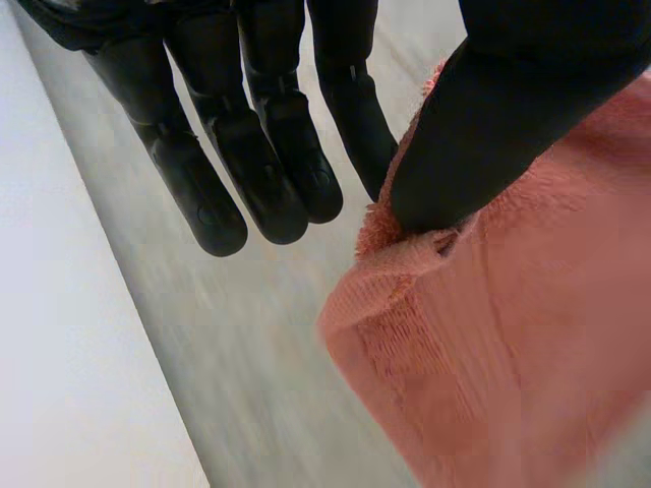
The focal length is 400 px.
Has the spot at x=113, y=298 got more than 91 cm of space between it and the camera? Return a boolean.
false
